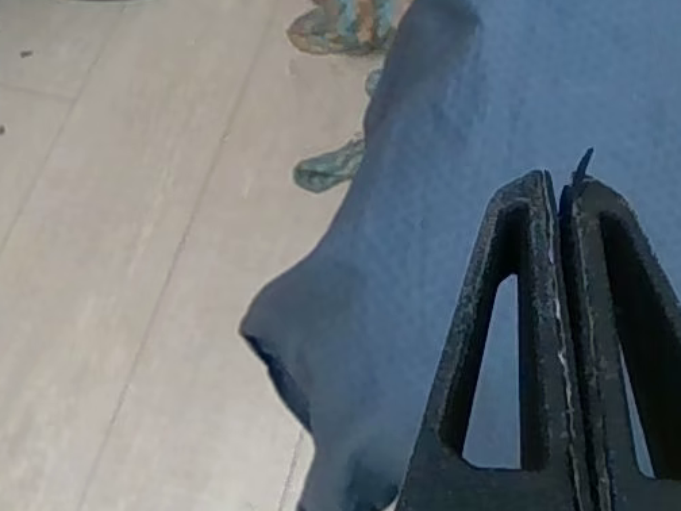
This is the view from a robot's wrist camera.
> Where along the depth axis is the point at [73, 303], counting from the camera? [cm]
Depth: 98 centimeters.
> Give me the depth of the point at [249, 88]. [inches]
Roughly 43 inches from the viewpoint.
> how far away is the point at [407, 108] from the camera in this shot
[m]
Approximately 0.41 meters.
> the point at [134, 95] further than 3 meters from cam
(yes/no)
No.
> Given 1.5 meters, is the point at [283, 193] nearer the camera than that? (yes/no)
Yes.
